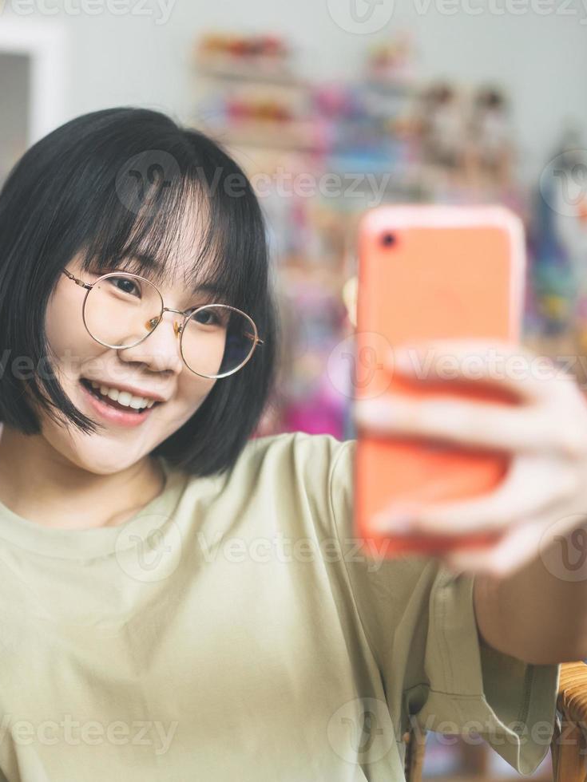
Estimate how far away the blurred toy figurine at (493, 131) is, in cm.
259.4
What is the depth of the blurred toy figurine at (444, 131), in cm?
257.2
